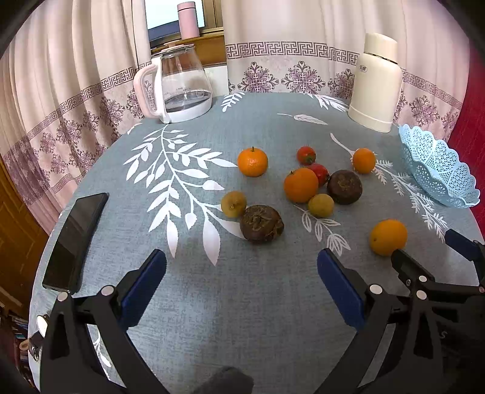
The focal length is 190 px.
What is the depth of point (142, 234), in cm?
18.8
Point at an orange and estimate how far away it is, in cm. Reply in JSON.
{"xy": [300, 185], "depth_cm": 19.0}
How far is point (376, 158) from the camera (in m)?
0.26
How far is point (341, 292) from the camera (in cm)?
7.4
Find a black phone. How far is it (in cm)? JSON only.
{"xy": [90, 208], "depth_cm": 20.9}
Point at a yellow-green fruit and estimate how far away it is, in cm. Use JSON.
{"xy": [320, 204], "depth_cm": 18.1}
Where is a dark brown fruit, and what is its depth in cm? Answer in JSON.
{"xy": [261, 223], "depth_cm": 16.6}
